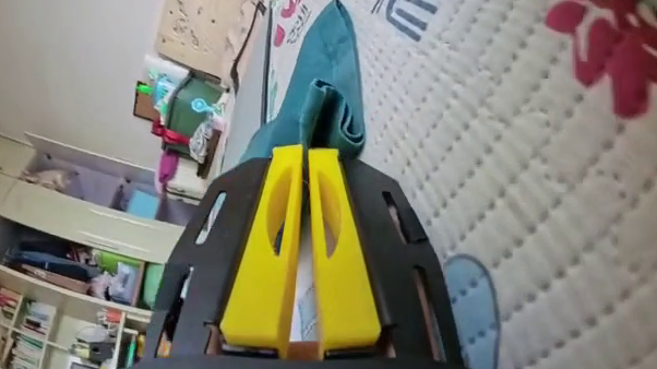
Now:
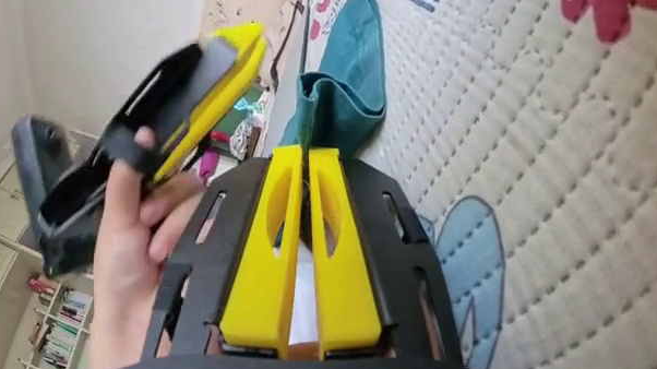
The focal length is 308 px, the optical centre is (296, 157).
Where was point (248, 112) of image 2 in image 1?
[207, 114]
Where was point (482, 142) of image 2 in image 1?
[478, 199]
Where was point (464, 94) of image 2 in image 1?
[456, 142]
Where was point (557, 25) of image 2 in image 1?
[567, 86]
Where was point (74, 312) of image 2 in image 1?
[38, 325]
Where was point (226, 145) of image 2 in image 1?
[185, 148]
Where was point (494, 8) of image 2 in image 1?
[493, 51]
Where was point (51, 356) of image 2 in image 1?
out of view
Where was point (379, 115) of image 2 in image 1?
[358, 143]
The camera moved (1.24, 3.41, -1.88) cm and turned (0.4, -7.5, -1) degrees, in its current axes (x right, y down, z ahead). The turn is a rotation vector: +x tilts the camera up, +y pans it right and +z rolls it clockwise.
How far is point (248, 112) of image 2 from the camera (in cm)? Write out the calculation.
Same point in image 1: (207, 114)
Lens distortion: small
With the camera's turn undone = (207, 114) rotated by (-0.4, 7.5, 1) degrees = (250, 116)
Shift in y = 116 - 112 = 4 px, too small to triangulate
Depth: about 268.9 cm
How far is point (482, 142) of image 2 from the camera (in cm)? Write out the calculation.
Same point in image 1: (478, 199)
Lens distortion: too large to triangulate
Depth: about 15.5 cm
